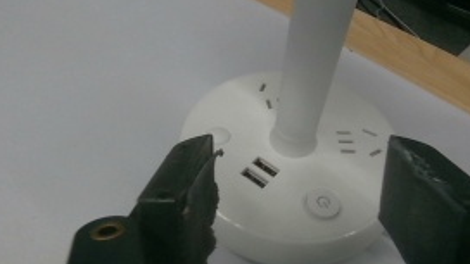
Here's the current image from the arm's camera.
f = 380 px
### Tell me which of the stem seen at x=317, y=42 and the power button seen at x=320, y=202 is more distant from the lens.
power button

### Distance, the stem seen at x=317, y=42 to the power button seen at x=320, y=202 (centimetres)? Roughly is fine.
7

